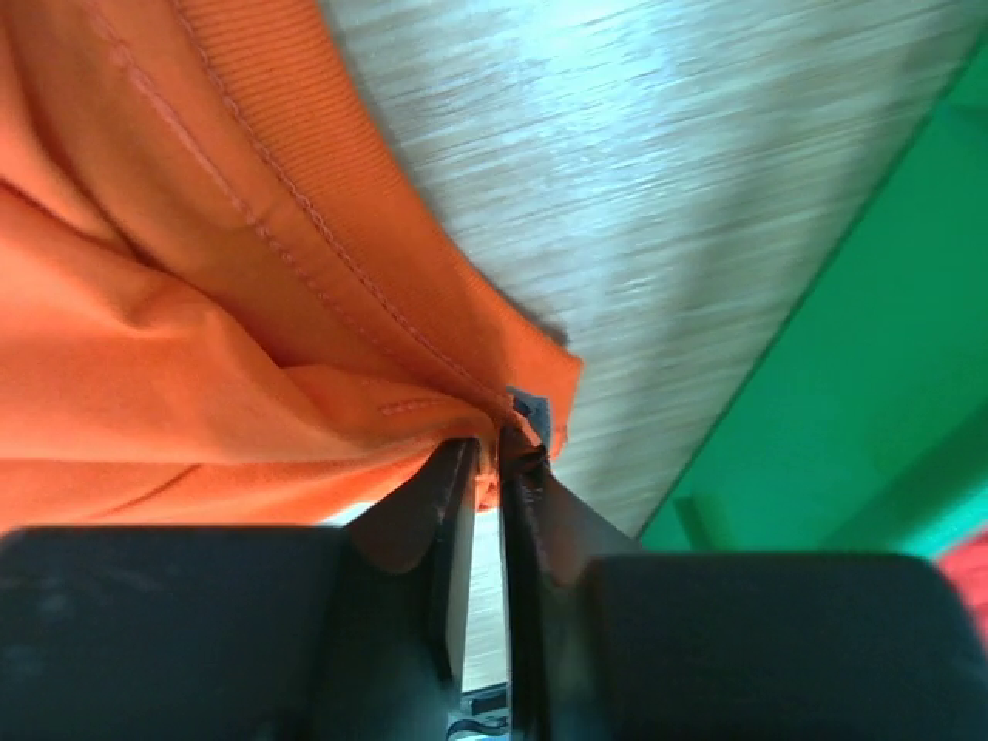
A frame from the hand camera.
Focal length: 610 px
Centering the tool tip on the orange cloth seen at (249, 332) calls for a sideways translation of 1.8 inches left.
